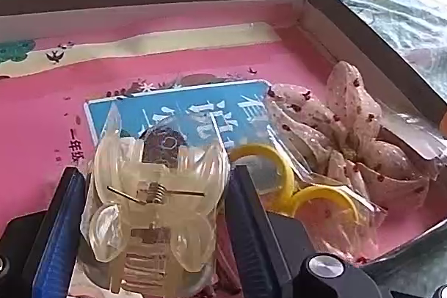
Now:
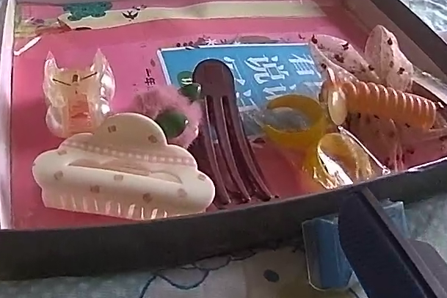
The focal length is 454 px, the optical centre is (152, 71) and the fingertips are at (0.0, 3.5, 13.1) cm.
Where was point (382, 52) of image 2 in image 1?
[347, 95]
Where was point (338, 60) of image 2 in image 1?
[296, 110]
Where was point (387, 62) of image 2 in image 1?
[353, 108]
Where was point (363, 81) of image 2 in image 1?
[327, 135]
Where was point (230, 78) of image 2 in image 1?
[168, 135]
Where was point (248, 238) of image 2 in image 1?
out of view
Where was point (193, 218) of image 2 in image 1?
out of view
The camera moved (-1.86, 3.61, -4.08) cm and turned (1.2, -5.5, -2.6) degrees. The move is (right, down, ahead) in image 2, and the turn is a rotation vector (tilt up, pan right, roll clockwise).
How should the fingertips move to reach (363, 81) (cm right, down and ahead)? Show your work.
Same point in image 1: (327, 135)
Lens distortion: large, but it has little effect on this depth
Without the rotation = (327, 135) rotated by (-1.2, 5.5, 2.6) degrees = (376, 157)
Disparity in y = 157 - 81 = 76 px
Pixels from centre = 157 - 71 = 86 px
Depth = (focal length * move down - pixels from centre * move ahead) / disparity = (454 * 3.61 - 86 * (-4.08)) / 76 = (1638.94 - (-350.88)) / 76 = 1989.82 / 76 = 26.2 cm
Right of the camera: about 13.2 cm
Down from the camera: about 0.6 cm
Offset = (right, down, depth) - fingertips = (13.2, 0.6, 26.2) - (0.0, 3.5, 13.1) = (13.2, -2.9, 13.1) cm
Between the fingers? no
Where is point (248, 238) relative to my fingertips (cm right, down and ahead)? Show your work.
Same point in image 1: out of view, so can't triangulate
Depth: about 17.4 cm
Right of the camera: about 3.9 cm
Down from the camera: about 6.8 cm
Offset = (right, down, depth) - fingertips = (3.9, 6.8, 17.4) - (0.0, 3.5, 13.1) = (3.9, 3.3, 4.3) cm
Between the fingers? no
